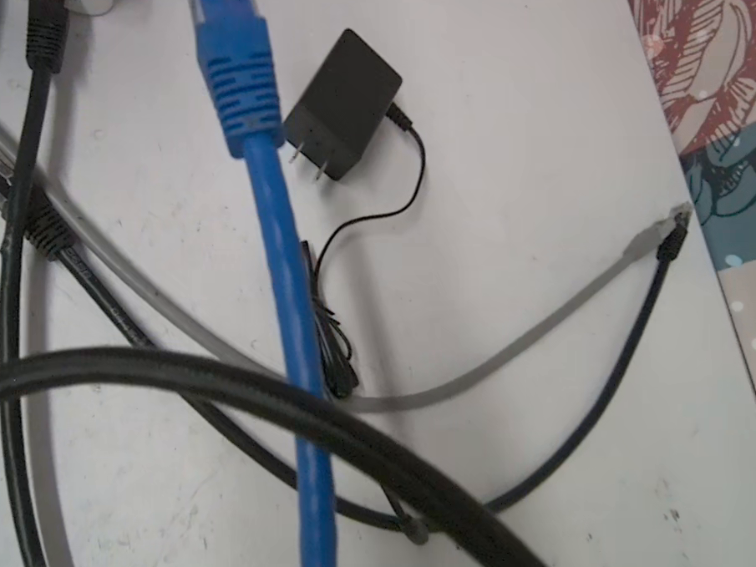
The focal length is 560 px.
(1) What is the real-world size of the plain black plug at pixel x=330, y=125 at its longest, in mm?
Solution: 55 mm
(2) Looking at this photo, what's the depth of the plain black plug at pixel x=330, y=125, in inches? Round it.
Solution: 9 in
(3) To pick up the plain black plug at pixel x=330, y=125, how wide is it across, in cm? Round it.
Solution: 3 cm
